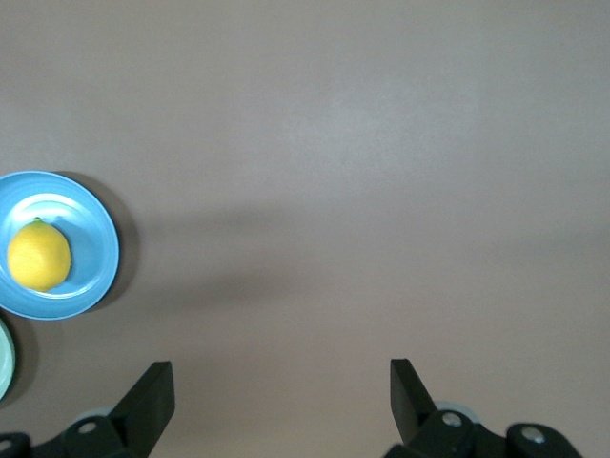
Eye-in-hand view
The side of the gripper that the lemon is on is the left.
Looking down the gripper's axis, the fingertips are behind the lemon by 28 cm.
